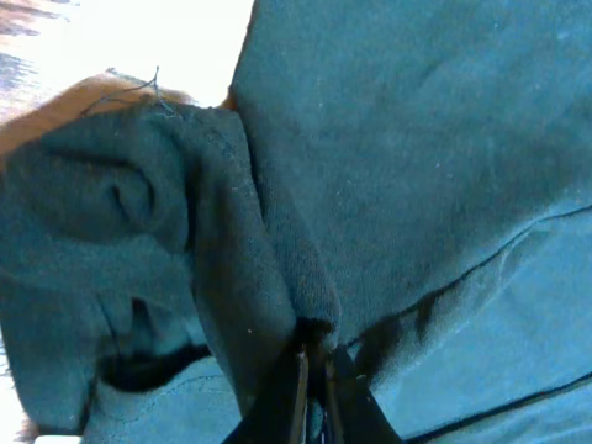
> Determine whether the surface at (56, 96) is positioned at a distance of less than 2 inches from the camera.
No
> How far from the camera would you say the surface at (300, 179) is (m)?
About 0.134 metres from the camera.
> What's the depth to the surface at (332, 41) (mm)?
The surface at (332, 41) sits about 121 millimetres away.
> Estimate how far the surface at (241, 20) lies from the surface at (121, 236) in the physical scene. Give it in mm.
Around 66 millimetres, point to point.
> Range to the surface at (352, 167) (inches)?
I'd estimate 5.7 inches.
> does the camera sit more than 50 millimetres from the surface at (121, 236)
Yes
